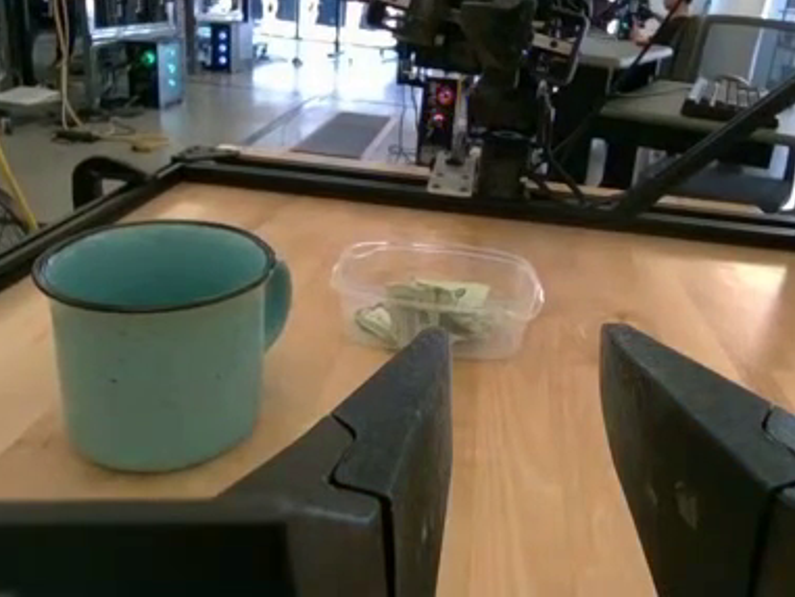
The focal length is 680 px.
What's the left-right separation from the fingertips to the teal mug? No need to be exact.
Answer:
left by 13 cm
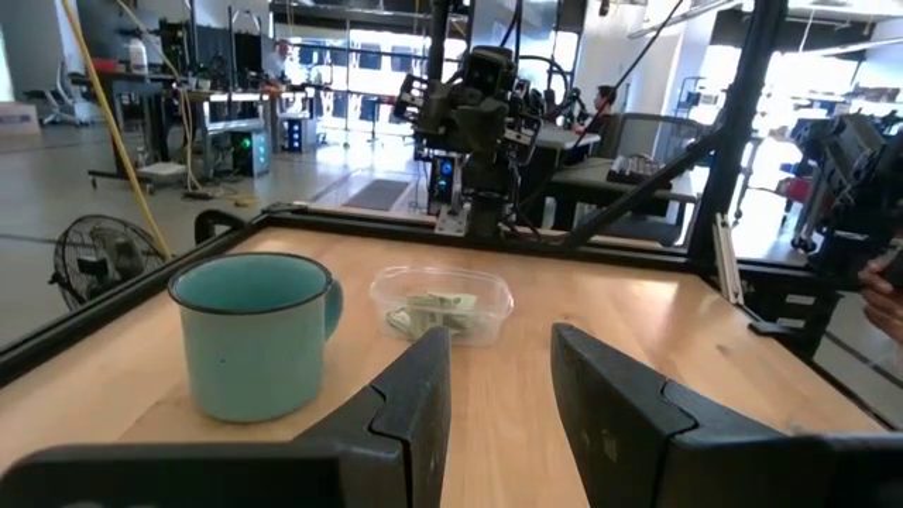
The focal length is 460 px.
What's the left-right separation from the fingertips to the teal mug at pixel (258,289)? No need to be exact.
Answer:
left by 18 cm
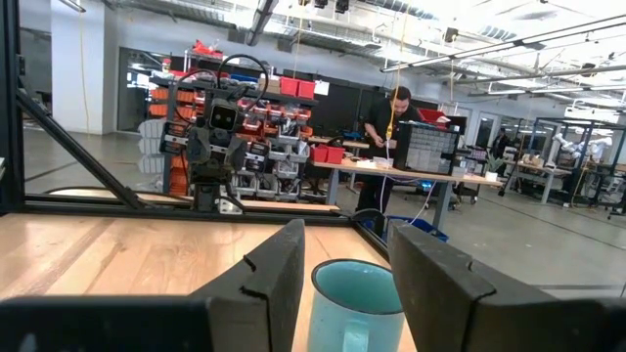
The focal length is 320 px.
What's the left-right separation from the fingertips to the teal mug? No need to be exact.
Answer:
right by 3 cm
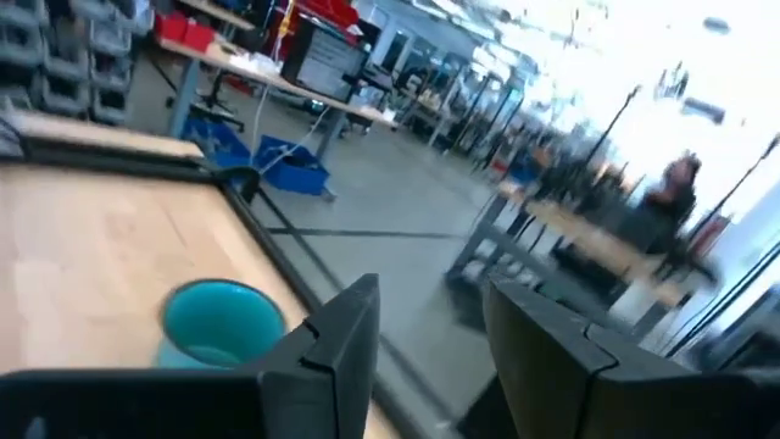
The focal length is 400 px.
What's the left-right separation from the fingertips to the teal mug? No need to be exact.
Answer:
left by 19 cm
